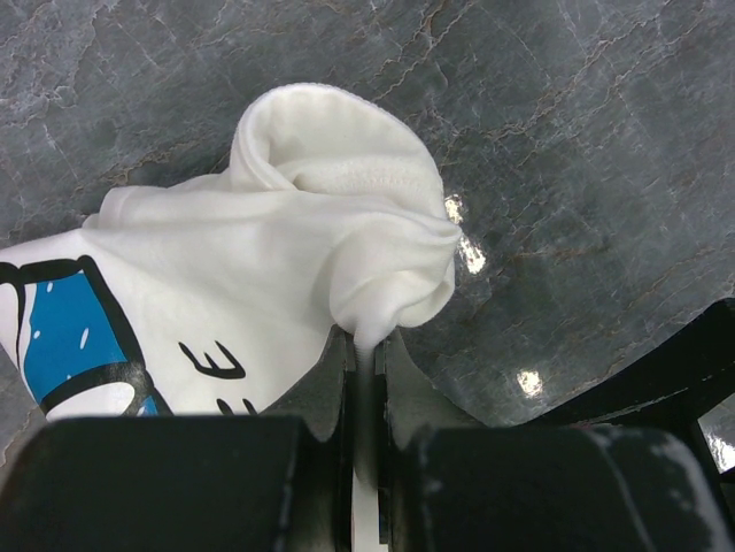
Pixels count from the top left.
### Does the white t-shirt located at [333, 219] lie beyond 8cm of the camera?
Yes.

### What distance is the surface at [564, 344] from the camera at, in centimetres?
About 25.3cm.

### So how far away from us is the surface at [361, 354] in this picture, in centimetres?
About 11.4cm.

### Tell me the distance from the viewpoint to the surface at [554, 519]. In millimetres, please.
About 30mm.

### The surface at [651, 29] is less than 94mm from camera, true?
No.

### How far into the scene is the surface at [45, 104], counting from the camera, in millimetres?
About 213mm.

